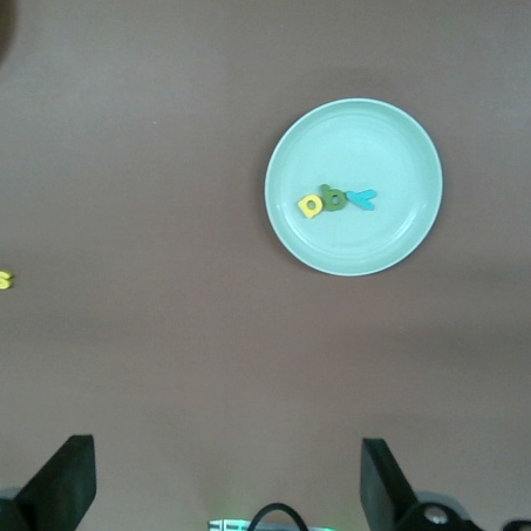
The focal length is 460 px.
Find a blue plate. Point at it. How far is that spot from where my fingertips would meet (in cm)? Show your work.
Where the fingertips would meet: at (232, 448), depth ≈ 16.4 cm
Blue plate: at (351, 145), depth ≈ 52.0 cm
Ahead = object depth - fingertip depth = 52.0 - 16.4 = 35.6 cm
Right of the fingertips ≈ 11.3 cm
Down from the fingertips ≈ -21.7 cm
Total distance = sqrt(ahead^2 + right^2 + down^2) = sqrt(35.6^2 + 11.3^2 + (-21.7)^2) = 43.2 cm
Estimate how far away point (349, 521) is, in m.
0.67
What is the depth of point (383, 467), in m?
0.13
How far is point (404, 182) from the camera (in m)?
0.52
